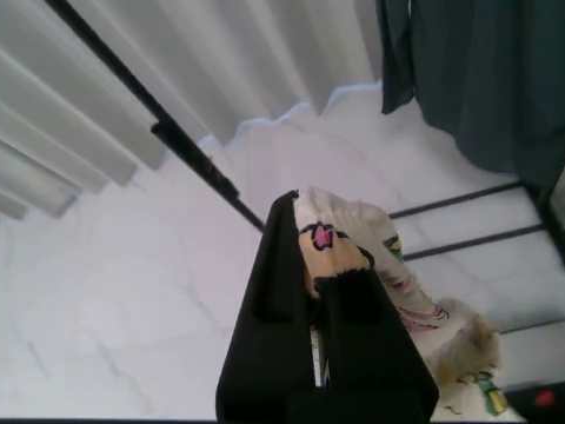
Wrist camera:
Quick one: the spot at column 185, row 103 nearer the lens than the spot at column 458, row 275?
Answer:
No.
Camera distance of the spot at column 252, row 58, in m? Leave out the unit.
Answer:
1.29
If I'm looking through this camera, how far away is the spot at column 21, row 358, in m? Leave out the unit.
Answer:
1.47
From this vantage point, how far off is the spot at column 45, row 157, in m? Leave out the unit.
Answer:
1.53
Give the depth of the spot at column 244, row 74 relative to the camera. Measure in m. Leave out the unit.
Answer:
1.34
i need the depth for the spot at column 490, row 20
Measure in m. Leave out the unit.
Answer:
0.54
